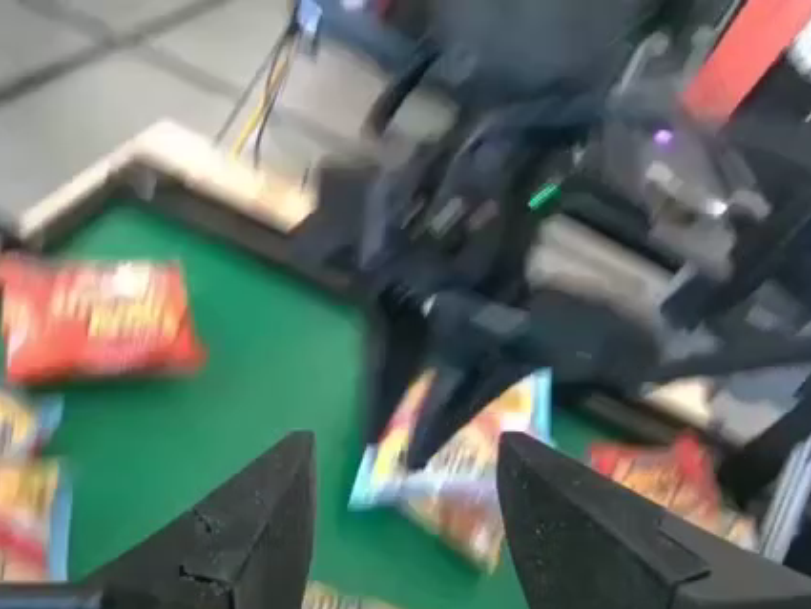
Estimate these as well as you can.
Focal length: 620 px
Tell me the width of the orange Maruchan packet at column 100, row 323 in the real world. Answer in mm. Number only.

136

